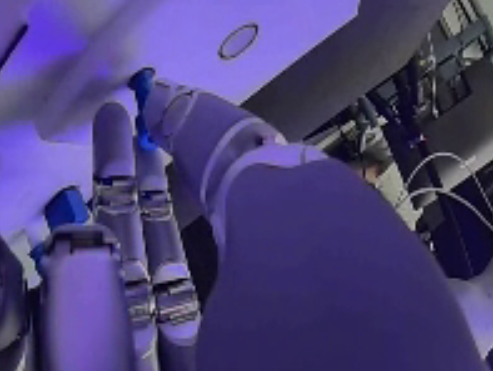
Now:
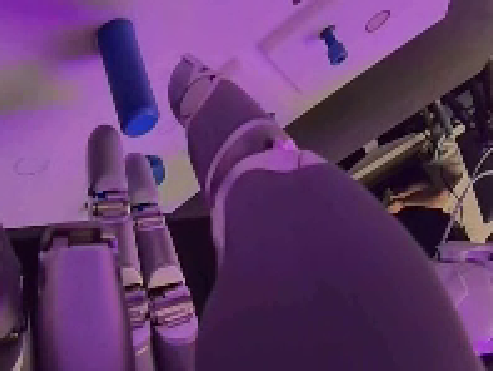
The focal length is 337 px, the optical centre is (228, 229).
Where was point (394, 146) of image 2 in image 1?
[320, 139]
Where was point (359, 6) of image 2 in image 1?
[191, 27]
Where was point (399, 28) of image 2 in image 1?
[285, 41]
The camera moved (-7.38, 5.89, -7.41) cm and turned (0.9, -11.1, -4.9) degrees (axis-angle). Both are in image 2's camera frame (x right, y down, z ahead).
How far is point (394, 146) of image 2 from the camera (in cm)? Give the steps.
Same point in image 1: (320, 139)
Lens distortion: too large to triangulate
Depth ≈ 164.5 cm
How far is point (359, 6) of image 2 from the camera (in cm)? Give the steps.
Same point in image 1: (191, 27)
Lens distortion: too large to triangulate
Depth ≈ 20.1 cm
